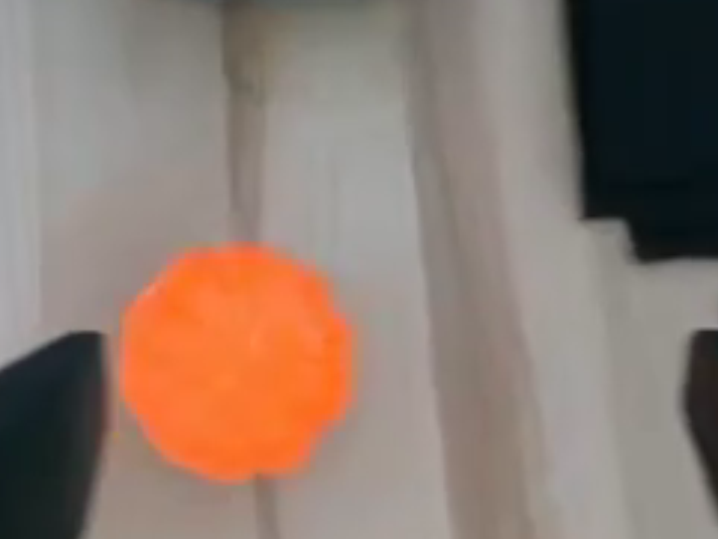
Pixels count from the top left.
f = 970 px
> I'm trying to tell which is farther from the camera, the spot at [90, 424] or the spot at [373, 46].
spot at [373, 46]
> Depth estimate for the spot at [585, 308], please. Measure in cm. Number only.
26
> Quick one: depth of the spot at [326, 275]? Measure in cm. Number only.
24
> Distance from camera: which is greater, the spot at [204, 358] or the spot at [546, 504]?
spot at [546, 504]
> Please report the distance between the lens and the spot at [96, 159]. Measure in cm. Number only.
23
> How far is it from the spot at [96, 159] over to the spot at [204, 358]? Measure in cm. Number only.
6
